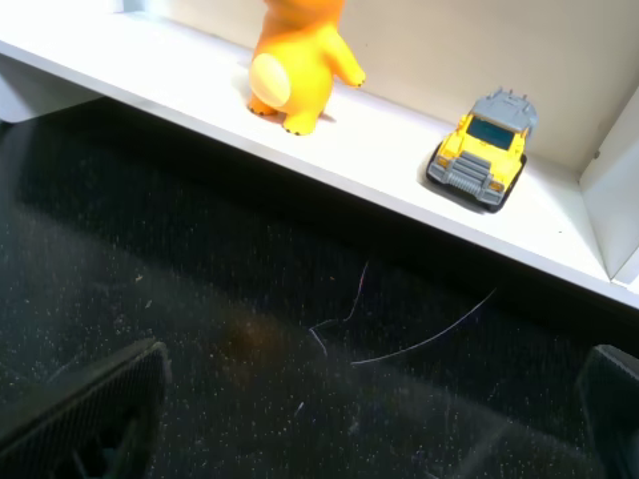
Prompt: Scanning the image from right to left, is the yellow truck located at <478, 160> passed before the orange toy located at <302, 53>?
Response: yes

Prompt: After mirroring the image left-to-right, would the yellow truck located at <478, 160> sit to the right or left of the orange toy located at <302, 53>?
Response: left

